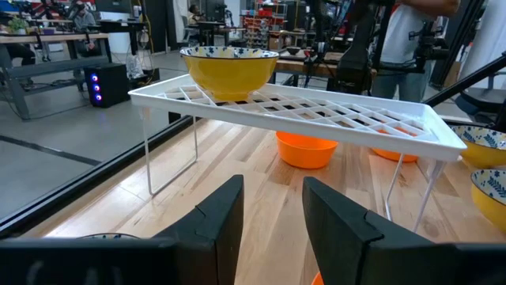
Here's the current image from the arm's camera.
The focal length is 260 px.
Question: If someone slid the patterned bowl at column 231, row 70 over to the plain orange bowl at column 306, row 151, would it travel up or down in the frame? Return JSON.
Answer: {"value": "down"}

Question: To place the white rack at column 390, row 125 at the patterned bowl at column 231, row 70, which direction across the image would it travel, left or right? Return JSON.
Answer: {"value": "left"}

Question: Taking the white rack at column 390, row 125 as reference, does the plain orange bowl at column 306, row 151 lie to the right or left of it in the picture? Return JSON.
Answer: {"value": "left"}

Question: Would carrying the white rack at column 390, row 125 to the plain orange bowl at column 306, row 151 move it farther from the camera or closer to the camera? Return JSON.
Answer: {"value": "farther"}

